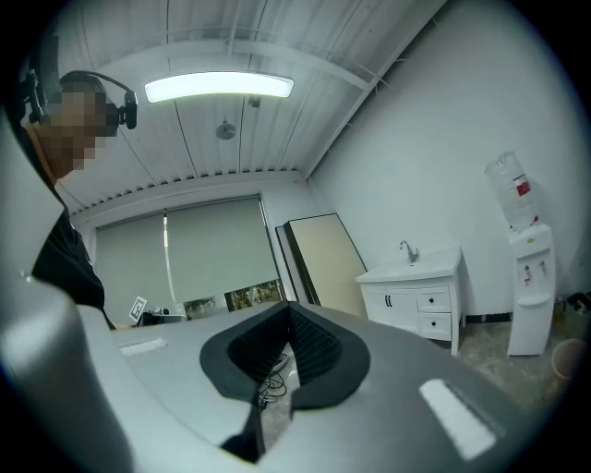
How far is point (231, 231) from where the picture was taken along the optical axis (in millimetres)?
2296

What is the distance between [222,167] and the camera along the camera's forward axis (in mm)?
2067

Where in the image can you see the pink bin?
(565, 359)

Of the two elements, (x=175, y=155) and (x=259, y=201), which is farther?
(x=259, y=201)

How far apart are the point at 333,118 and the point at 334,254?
1992 mm

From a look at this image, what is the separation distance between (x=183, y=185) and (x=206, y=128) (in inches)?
43.43

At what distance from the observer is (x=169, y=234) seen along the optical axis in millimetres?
1919

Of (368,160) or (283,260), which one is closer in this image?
(368,160)

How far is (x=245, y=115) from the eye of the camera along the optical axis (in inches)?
52.39

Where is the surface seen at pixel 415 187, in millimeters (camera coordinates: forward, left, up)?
(1146, -1284, 481)

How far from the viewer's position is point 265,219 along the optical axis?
2.510 meters

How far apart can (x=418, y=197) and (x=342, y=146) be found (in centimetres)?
136.1

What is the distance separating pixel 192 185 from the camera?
6.521 ft

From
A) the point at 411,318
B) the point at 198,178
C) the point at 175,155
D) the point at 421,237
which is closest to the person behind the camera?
the point at 411,318

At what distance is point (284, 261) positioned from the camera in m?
2.130

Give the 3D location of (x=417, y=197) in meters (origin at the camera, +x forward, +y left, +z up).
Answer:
(1.143, -1.308, 0.383)

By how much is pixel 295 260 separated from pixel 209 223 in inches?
62.42

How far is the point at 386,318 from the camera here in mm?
1198
